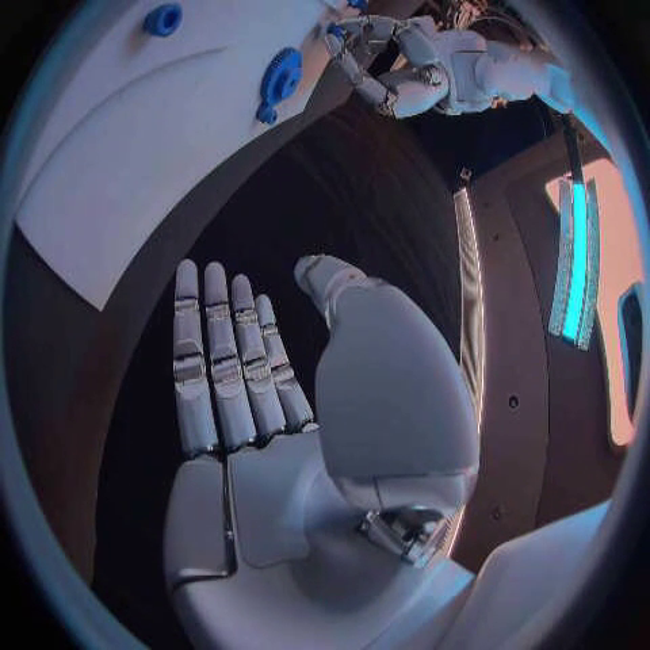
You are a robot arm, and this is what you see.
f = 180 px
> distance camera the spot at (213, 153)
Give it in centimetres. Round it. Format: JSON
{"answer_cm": 14}
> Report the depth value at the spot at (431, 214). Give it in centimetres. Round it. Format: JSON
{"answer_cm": 143}
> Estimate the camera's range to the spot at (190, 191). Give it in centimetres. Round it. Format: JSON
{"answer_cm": 14}
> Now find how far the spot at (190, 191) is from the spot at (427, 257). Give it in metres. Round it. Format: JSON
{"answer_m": 1.51}
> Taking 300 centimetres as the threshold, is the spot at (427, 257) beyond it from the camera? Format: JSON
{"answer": false}
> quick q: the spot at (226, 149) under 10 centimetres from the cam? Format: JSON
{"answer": false}
